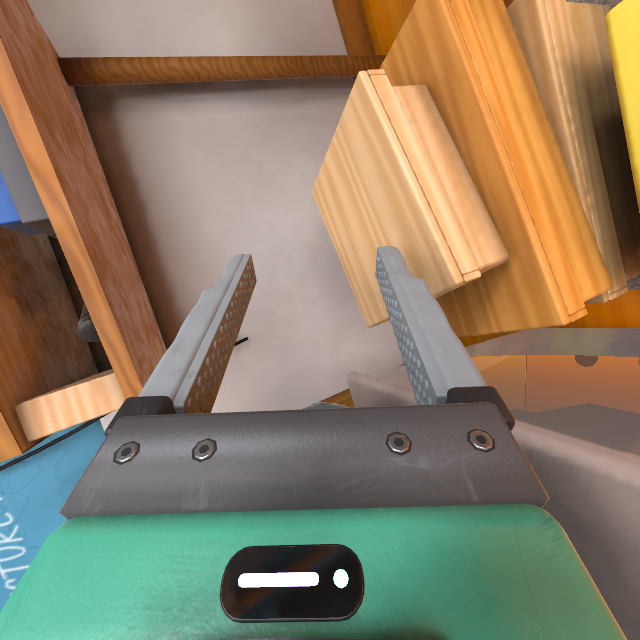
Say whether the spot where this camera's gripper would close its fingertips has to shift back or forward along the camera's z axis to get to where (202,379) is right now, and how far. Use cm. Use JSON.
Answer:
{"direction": "back", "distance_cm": 7.4}

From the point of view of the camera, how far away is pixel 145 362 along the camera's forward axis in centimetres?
32.8

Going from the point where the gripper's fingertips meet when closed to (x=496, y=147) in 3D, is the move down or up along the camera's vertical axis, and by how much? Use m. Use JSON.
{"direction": "up", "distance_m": 0.064}

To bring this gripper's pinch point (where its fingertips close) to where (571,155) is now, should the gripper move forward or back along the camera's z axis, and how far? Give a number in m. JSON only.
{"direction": "forward", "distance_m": 0.022}

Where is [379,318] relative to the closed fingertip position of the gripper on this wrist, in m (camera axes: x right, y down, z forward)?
(0.049, 0.029, 0.069)

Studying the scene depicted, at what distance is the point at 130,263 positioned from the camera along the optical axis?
44.1 cm

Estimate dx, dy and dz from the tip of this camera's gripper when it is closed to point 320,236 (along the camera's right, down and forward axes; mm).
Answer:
(4, -136, 439)

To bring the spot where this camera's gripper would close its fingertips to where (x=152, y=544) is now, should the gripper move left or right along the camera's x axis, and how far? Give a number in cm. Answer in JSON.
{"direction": "left", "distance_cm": 2.2}

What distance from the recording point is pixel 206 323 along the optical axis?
0.11m

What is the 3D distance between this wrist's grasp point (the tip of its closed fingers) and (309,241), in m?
0.45

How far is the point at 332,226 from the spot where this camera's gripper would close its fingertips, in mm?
105

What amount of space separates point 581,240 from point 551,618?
21.5cm

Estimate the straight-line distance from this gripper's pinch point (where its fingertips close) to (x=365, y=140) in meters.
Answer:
0.09

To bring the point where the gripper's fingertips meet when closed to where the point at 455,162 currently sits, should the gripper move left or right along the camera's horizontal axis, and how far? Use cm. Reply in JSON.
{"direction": "right", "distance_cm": 8.5}

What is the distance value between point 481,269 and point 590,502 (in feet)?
0.49

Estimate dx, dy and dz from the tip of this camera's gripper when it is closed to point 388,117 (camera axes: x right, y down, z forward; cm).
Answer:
(4.2, -8.4, 0.5)

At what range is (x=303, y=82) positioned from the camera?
604 millimetres

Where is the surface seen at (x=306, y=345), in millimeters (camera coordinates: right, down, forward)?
(-26, 49, 586)

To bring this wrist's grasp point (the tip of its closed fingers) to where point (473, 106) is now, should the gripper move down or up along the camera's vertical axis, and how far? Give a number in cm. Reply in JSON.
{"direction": "up", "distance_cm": 9.0}

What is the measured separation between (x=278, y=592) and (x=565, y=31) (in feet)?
0.99
